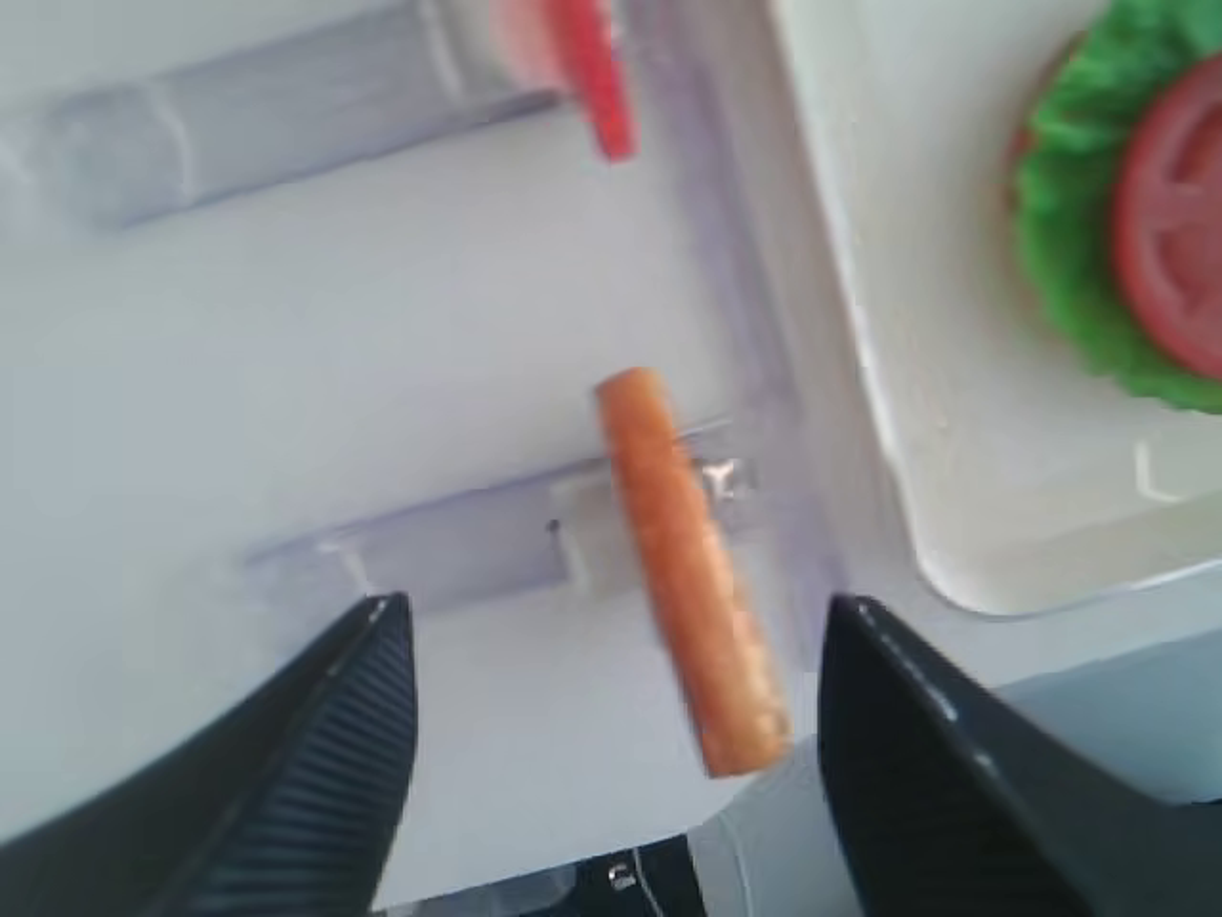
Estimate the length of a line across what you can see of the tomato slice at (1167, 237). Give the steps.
Real span: about 6.5 cm
Endpoints: (1167, 92), (1167, 354)
Span in pixels = 354 - 92 = 262 px
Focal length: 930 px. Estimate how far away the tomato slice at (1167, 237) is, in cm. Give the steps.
Depth = focal length * real span / span in pixels = 930 * 6.5 / 262 = 23.1 cm
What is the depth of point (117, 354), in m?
0.26
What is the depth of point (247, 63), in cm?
24.3
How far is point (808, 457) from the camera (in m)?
0.27
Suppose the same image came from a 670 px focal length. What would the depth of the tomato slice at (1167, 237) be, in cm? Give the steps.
Depth = focal length * real span / span in pixels = 670 * 6.5 / 262 = 16.6 cm
